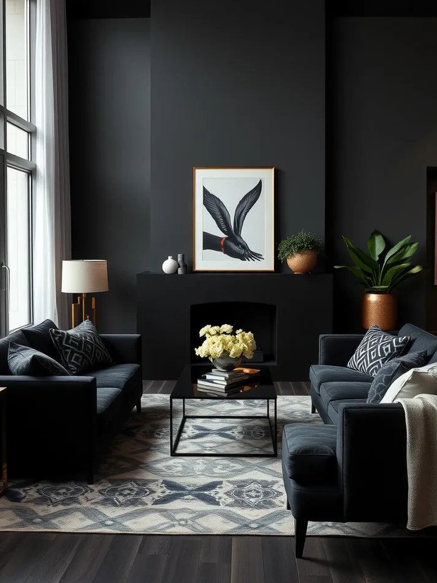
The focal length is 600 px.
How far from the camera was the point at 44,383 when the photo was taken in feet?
11.2

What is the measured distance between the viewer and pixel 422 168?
6589 millimetres

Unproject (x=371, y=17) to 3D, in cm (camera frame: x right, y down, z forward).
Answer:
(168, -301, 656)

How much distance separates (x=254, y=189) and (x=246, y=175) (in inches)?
6.9

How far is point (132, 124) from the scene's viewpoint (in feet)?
22.3

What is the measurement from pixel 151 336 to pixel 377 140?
328cm

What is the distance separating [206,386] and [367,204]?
3.49 m

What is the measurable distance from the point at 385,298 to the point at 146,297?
2.50 metres

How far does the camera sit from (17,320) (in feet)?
19.1

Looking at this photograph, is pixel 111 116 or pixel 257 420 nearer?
pixel 257 420

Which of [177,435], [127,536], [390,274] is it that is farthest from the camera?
[390,274]

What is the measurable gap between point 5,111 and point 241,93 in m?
2.42

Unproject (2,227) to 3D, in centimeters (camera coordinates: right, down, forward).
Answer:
(-192, -57, 530)

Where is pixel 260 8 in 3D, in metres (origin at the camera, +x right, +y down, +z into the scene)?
(0.45, -2.99, 6.30)

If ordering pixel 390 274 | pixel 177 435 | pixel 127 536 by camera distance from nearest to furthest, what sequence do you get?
pixel 127 536 → pixel 177 435 → pixel 390 274

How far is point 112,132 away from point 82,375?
3380 mm

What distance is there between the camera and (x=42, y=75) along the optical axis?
5.95 meters

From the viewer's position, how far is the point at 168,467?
3698 mm

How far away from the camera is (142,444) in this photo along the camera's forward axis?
4142 mm

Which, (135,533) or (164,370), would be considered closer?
(135,533)

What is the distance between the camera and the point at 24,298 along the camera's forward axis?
19.8 feet

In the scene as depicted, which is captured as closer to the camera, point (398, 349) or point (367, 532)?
point (367, 532)

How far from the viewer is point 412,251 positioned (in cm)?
621
